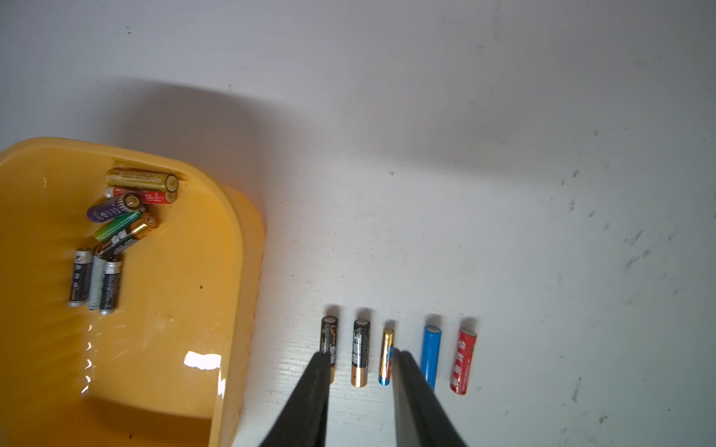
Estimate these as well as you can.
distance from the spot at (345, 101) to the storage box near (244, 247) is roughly 0.132 m
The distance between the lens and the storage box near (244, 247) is 0.148 m.
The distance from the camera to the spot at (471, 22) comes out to 0.200 m.
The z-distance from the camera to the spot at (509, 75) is 0.201 m.
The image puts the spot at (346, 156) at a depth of 0.206 m.
